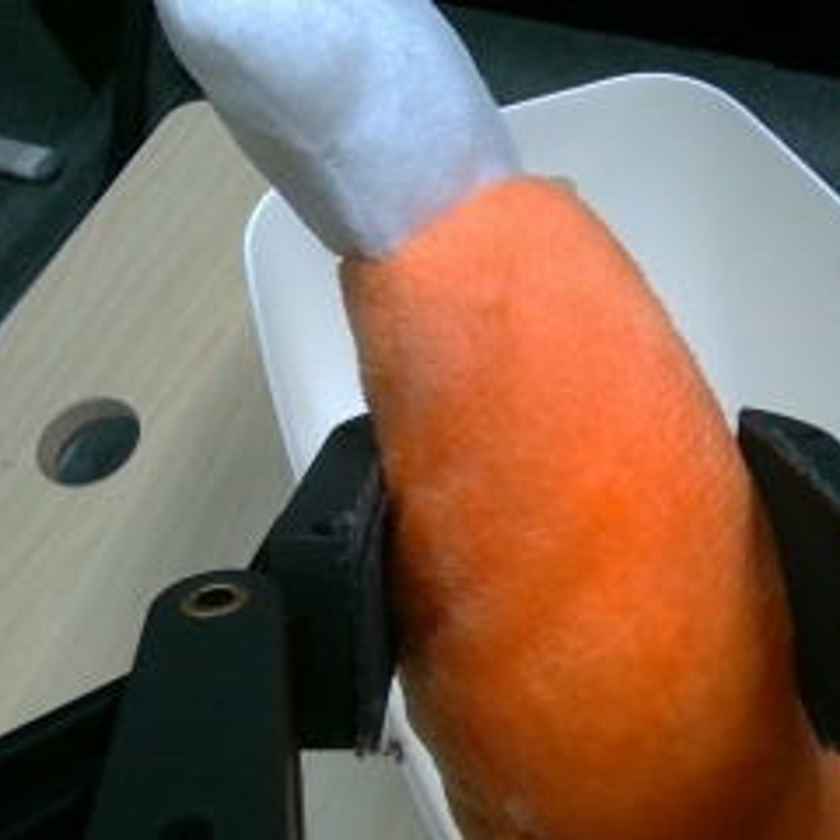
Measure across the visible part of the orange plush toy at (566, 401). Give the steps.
Physical size ≈ 3.9 cm
Opposite edges: (387, 475), (688, 351)
Size in the image = √((688 − 387)² + (475 − 351)²) = 326 px
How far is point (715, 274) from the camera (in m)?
0.315
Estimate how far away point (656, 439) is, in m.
0.084
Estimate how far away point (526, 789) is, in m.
0.080
